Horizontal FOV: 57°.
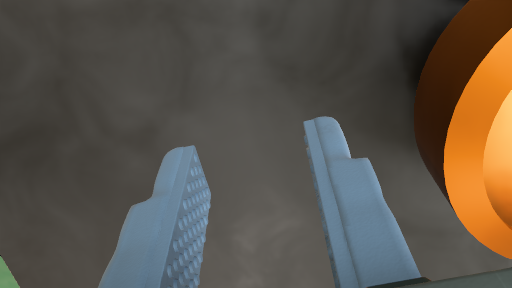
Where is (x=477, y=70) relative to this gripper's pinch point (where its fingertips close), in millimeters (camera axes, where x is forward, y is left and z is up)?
(37, -90, 35)

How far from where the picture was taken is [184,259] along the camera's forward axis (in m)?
0.112

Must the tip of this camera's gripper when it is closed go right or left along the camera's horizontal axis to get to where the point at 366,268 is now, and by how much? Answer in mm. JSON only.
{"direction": "right", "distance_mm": 20}

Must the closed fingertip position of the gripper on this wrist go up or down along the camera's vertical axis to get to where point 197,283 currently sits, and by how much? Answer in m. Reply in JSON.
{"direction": "down", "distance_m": 0.030}

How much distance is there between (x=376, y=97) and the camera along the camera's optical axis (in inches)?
11.49

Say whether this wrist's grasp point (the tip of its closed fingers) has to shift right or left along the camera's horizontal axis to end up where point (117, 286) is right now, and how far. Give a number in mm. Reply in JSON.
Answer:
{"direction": "left", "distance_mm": 28}

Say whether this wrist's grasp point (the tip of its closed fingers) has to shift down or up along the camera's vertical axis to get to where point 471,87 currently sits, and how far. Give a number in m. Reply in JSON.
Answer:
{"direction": "up", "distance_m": 0.028}

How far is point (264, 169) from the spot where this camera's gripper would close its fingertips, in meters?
0.163

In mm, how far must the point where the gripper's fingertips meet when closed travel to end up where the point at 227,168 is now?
164

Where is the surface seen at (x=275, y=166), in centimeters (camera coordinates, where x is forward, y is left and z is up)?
(31.4, -1.3, -1.5)

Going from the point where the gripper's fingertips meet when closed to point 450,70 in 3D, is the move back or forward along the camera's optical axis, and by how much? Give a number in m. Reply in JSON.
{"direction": "forward", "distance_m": 0.056}

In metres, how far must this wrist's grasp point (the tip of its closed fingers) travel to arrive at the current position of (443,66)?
0.114

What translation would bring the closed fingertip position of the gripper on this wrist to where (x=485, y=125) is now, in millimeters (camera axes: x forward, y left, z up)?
(44, -96, 13)

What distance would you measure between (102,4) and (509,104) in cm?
21.5

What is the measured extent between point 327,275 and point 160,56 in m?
0.204

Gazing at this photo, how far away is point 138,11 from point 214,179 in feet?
0.388

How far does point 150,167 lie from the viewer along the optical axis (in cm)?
31.5

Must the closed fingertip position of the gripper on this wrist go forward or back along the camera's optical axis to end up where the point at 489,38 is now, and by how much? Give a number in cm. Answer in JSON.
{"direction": "forward", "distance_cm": 3.8}

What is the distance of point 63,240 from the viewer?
0.343 metres

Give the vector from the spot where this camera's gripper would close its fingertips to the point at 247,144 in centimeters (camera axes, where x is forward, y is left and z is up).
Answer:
(15.4, 0.5, 0.5)
